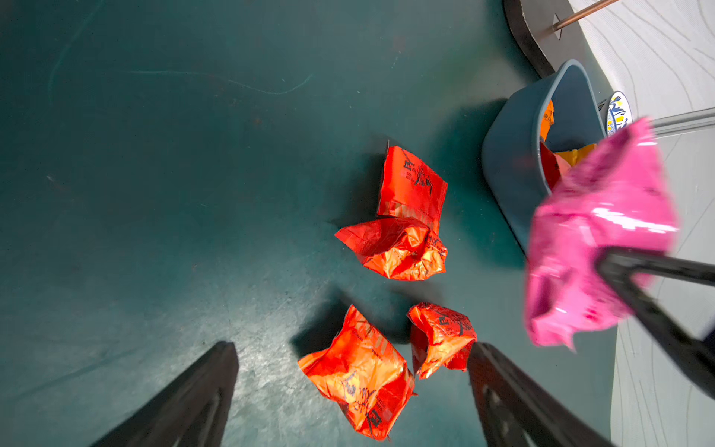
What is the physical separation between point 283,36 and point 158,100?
9.1 centimetres

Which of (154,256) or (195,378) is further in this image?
(154,256)

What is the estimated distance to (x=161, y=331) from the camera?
14.1cm

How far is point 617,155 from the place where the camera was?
0.12 m

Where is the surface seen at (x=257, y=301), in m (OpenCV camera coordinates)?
(-0.065, 0.052, 0.167)

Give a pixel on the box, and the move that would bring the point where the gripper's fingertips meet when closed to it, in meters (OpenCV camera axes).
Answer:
[507,162], offset (0.153, -0.104, 0.156)

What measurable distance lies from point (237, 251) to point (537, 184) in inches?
10.43

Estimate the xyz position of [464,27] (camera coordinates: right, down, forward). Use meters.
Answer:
(0.120, -0.197, 0.274)

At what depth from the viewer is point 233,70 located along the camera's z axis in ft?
0.52

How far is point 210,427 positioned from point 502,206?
12.49 inches

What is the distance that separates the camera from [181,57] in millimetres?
145

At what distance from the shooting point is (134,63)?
0.442ft

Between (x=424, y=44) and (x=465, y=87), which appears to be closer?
(x=424, y=44)

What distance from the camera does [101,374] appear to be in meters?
0.13

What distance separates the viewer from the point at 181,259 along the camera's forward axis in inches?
5.74

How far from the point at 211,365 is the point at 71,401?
11.0 cm

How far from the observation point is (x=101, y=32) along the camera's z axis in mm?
128

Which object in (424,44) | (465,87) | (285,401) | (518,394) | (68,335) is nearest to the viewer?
(518,394)
